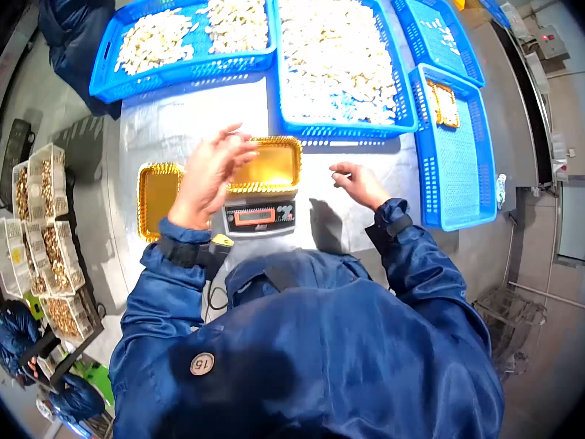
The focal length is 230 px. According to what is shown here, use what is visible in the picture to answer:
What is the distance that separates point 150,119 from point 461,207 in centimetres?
114.9

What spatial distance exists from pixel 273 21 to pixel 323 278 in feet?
2.239

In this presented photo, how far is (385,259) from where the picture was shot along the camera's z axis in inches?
15.98

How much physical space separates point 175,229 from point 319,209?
0.432 metres

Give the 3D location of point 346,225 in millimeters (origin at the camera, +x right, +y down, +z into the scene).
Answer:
(162, 17, 659)

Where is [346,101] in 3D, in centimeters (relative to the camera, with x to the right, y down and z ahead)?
(16.9, -36.1, 61.1)

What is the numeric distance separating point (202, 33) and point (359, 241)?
84.9cm

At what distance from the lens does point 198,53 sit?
0.512 m

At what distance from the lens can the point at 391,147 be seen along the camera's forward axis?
26.03 inches

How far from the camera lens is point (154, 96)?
51.7cm

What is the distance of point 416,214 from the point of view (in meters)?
0.683

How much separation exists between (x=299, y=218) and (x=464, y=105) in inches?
35.76

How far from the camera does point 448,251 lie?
166.4cm

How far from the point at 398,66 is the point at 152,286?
0.856 m

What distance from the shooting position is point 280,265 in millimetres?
406

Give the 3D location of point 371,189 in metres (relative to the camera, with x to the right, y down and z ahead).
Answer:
(0.154, -0.059, 0.421)

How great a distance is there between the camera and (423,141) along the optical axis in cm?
65.3

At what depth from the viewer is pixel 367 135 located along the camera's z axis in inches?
24.77
